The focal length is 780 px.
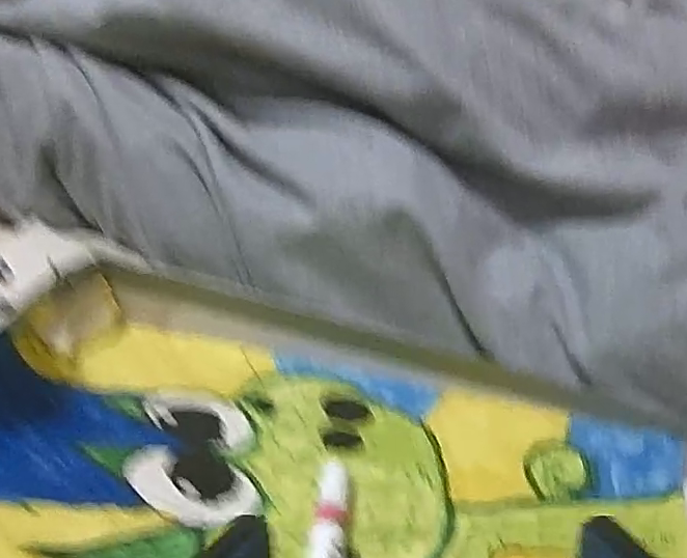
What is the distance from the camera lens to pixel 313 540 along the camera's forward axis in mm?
280

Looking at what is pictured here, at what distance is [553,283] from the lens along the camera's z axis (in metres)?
0.408

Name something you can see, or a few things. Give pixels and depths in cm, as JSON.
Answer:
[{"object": "rumpled grey duvet", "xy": [418, 98], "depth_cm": 42.6}]

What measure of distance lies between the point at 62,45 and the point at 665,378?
1.402ft

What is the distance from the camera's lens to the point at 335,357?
1.307 ft

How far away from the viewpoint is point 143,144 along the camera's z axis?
43.9 cm

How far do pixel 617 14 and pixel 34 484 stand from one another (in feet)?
1.430

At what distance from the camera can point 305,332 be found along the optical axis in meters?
0.399

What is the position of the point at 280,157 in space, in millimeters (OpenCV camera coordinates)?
(-35, -67, 423)

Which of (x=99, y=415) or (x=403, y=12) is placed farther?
(x=403, y=12)

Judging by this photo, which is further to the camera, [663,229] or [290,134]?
[290,134]

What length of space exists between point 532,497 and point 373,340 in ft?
0.370

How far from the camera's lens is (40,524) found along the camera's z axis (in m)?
0.256

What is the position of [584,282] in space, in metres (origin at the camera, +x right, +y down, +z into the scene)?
(0.128, 0.001, 0.403)

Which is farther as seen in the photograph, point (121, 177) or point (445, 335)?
point (121, 177)

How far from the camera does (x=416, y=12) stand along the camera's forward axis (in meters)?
0.434

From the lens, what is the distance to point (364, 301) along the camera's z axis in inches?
15.73

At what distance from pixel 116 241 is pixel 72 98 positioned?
9.6 centimetres
